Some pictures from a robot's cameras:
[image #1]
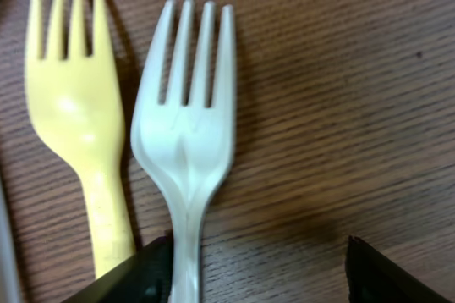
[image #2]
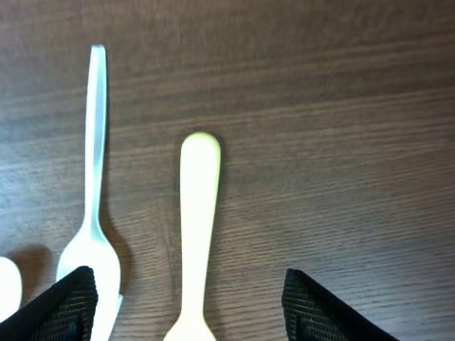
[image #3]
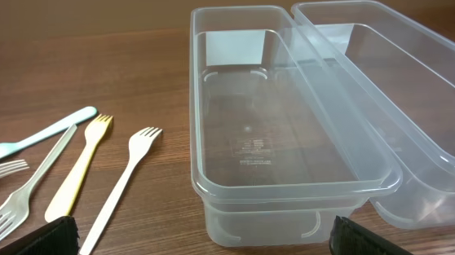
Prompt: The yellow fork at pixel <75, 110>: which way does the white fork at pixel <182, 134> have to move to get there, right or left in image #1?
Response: left

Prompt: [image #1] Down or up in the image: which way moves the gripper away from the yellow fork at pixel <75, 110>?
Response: down

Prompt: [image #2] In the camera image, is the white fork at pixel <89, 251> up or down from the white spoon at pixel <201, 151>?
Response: down

